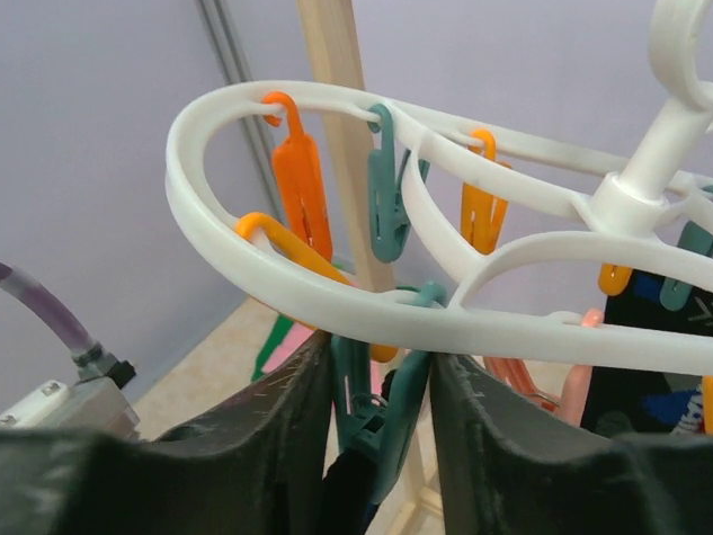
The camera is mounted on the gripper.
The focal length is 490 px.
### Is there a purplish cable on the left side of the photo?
Yes, there is.

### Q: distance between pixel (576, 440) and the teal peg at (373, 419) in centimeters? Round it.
8 centimetres

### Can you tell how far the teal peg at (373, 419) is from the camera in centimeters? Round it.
14 centimetres

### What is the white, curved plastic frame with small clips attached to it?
A hanging clothes drying rack

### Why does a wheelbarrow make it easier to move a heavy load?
It works as a lever, with the wheel as the pivot supporting much of the weight.

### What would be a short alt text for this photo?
Gripper reaching for a hanging laundry clip

